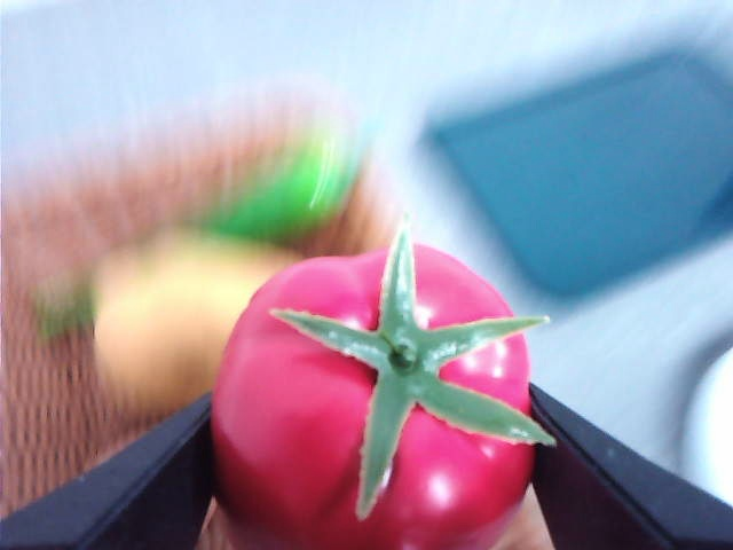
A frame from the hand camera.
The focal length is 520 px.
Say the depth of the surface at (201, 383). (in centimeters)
21.8 cm
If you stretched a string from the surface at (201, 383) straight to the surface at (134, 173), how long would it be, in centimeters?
12.5 cm
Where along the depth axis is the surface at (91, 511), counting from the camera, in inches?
2.9 in
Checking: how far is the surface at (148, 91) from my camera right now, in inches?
15.8 in
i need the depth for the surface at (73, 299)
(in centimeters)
28.0 cm
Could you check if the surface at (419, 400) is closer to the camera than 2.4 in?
Nope
